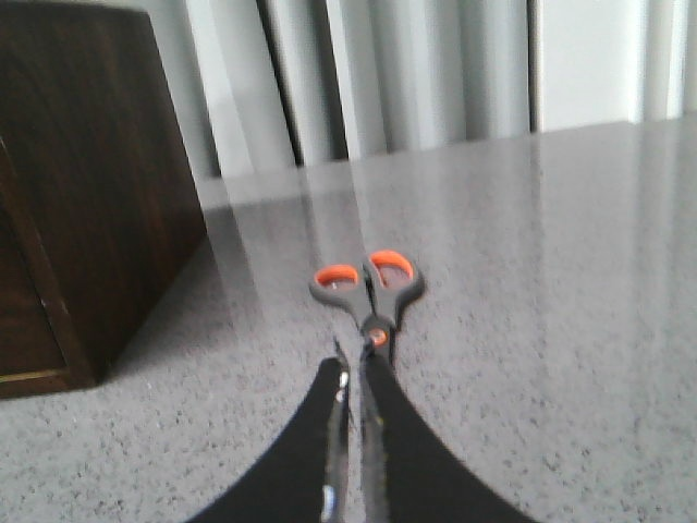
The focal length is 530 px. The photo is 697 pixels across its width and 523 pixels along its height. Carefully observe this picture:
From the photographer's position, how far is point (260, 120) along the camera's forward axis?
72.5 centimetres

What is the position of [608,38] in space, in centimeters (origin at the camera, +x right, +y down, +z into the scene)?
(31.5, -26.0, 66.3)

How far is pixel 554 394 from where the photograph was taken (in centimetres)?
24.9

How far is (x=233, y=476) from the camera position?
0.232m

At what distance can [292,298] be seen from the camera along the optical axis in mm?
382

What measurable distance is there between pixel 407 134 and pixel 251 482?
71.3 centimetres

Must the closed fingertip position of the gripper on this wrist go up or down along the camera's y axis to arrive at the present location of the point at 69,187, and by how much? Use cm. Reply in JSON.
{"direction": "up", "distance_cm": 6.7}

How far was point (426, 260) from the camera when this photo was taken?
408 millimetres

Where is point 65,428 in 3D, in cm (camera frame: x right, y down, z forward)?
(-15.0, 9.3, 28.1)

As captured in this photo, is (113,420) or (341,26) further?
(341,26)

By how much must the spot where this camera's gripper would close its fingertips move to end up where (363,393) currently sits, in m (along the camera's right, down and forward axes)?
(0.001, -0.005, -0.019)

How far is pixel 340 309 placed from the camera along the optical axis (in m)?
0.355

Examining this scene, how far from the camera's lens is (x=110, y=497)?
23.1cm

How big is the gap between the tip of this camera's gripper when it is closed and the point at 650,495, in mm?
142

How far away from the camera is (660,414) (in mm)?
228

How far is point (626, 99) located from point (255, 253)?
53.0 cm

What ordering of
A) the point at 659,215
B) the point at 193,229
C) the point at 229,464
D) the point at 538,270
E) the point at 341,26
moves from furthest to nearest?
the point at 341,26, the point at 193,229, the point at 659,215, the point at 538,270, the point at 229,464

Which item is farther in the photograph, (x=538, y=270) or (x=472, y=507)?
(x=538, y=270)

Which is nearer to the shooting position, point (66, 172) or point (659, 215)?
point (66, 172)

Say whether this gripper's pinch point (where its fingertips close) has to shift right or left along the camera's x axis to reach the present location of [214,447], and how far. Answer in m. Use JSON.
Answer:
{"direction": "left", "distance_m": 0.065}

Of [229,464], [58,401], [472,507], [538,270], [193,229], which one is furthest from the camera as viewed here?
[193,229]

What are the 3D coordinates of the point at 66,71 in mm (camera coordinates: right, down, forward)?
(-170, -106, 321)

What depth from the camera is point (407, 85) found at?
719 mm

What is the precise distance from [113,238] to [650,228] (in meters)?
0.383

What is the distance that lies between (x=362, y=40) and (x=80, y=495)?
23.72 inches

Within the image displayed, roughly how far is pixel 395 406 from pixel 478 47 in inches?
27.44

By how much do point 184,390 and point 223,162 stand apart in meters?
0.512
